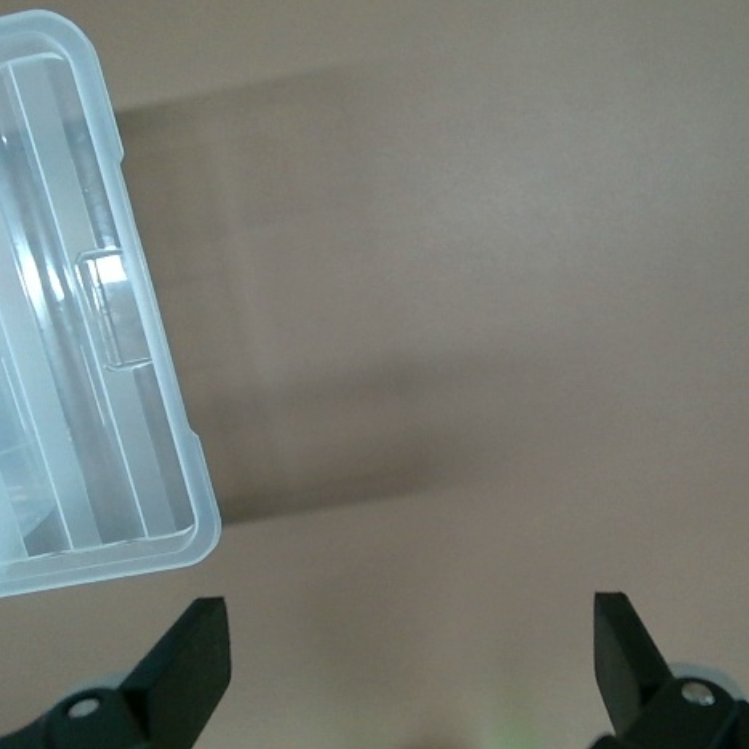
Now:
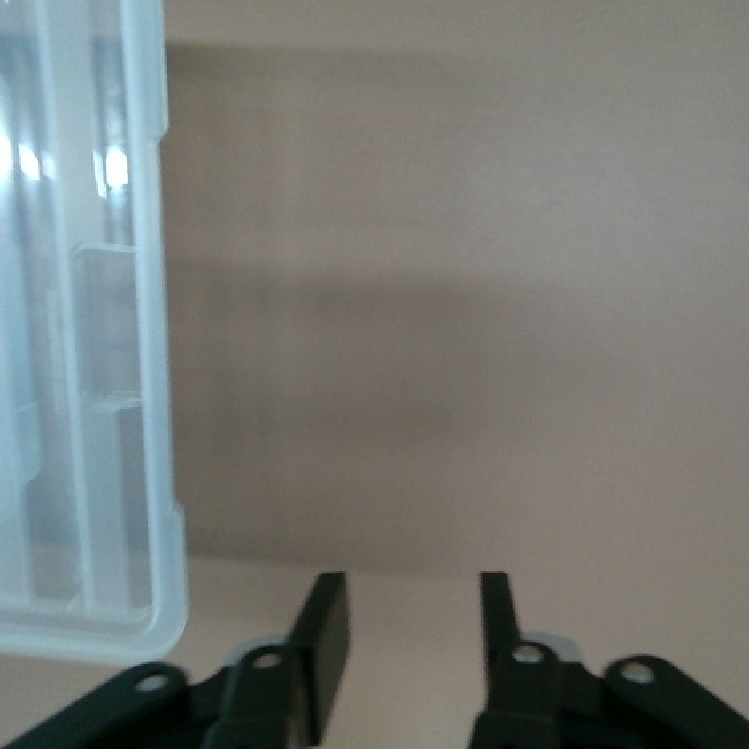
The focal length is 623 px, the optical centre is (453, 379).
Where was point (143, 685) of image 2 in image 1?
on the gripper
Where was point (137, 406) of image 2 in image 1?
[148, 364]
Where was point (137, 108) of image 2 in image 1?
[100, 143]
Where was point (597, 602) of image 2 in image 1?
[564, 476]
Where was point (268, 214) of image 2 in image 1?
[219, 226]
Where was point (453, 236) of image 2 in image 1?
[367, 206]
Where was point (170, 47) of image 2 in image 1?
[113, 116]
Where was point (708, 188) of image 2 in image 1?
[554, 116]
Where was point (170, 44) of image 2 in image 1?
[113, 113]
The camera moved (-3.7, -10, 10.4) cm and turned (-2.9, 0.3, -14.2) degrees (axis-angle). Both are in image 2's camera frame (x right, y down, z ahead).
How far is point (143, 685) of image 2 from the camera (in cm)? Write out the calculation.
Match in image 1: it moves with the camera, so can't triangulate
Depth by eye ≈ 10.6 cm
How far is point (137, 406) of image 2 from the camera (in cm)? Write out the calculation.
Match in image 1: (148, 364)
Lens distortion: small
With the camera's turn undone = (148, 364) rotated by (2.9, -0.3, 14.2) degrees = (159, 257)
Shift in y = 257 - 406 = -149 px
Pixels from centre = 257 - 379 = -122 px
Depth = (focal length * move down - pixels from centre * move ahead) / shift = (623 * (-10) - (-122) * 10.4) / (-149) = (-6230 - (-1268.8)) / (-149) = -4961.2 / (-149) = 33.3 cm
